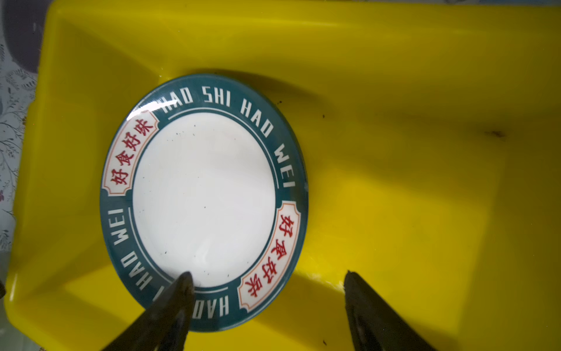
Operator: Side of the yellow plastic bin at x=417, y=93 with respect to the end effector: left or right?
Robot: For the yellow plastic bin at x=417, y=93, it's right.
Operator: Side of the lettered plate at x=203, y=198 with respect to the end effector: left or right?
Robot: For the lettered plate at x=203, y=198, it's left.
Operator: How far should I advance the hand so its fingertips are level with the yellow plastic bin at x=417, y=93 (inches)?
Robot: About 2.9 in, forward only.
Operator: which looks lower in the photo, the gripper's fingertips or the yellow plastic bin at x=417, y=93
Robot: The gripper's fingertips are lower in the photo.
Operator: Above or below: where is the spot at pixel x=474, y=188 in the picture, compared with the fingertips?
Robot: The spot at pixel x=474, y=188 appears above the fingertips in the picture.
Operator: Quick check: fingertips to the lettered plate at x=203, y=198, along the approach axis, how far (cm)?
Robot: 9.1 cm ahead.
